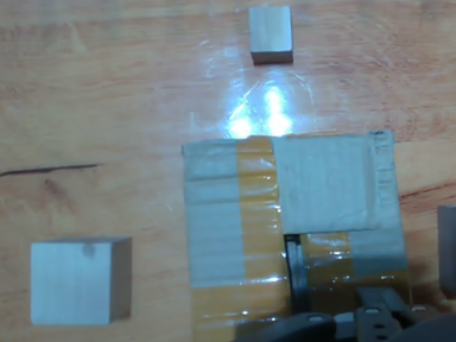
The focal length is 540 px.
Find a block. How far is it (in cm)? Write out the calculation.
Position in the image: (80, 265)
Edge pixels: (31, 281), (130, 281)
Span in pixels = 130 - 31 = 99 px
Real span: about 6.1 cm
Depth = focal length * real span / span in pixels = 540 * 6.1 / 99 = 33.3 cm
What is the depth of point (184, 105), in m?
0.384
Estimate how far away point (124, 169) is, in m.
0.382
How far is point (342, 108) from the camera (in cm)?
38.5
